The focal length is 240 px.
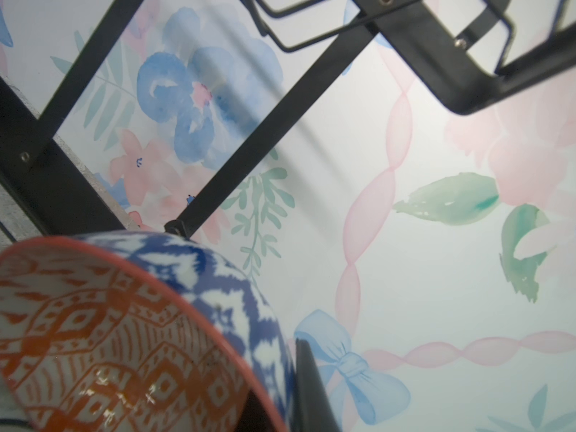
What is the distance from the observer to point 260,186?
24.6cm

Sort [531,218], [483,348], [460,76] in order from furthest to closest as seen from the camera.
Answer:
[483,348] → [531,218] → [460,76]

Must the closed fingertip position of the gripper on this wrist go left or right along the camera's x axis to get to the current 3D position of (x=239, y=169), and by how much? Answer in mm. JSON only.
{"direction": "left", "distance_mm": 23}

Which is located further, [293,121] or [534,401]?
[534,401]

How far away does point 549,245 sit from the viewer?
224 mm

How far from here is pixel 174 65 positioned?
9.38 inches

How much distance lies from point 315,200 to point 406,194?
8.7 centimetres

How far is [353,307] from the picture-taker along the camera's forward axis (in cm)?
25.4

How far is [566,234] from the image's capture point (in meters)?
0.221

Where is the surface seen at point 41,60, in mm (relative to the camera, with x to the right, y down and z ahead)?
(-258, -154, 251)

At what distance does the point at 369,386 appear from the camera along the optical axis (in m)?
0.264

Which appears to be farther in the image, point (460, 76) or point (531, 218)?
point (531, 218)

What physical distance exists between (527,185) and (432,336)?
15.9cm

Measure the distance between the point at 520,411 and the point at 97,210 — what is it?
1.355 ft

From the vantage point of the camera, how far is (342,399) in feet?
0.885

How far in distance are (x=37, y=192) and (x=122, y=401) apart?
0.408 feet

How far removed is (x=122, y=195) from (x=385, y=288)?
29.3 centimetres

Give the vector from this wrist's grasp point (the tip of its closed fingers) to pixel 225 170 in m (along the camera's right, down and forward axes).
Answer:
(-0.030, -0.072, 0.030)

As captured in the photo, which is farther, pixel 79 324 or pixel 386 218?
pixel 386 218

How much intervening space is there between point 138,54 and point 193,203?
0.209 m

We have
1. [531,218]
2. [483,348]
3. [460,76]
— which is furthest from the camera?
[483,348]

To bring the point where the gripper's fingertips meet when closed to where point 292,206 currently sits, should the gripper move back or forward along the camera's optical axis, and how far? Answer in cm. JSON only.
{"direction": "forward", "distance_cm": 15.2}

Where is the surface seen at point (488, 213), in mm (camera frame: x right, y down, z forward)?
(187, -2, 226)

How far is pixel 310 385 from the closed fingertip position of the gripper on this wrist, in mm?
27

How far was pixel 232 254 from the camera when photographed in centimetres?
25.9

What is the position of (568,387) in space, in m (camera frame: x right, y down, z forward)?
(0.276, 0.157, 0.240)

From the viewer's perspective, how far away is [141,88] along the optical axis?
0.245m
